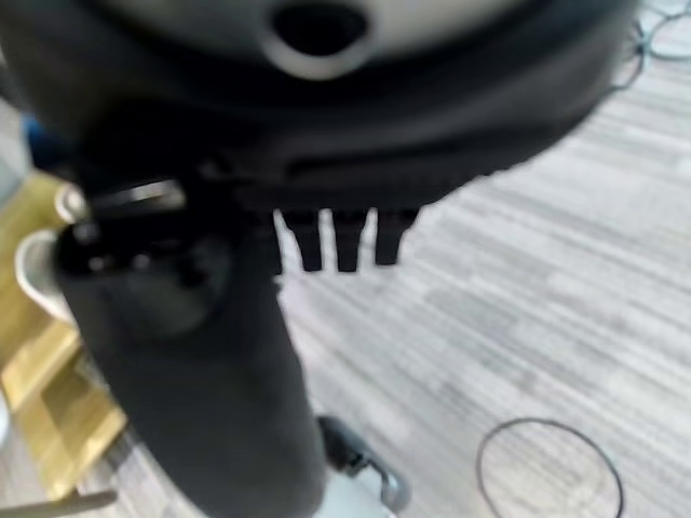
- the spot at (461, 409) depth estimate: 20 in
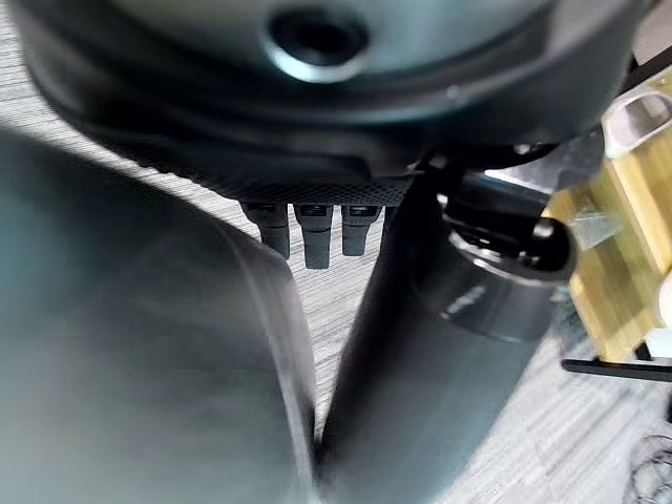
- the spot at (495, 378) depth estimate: 2 in
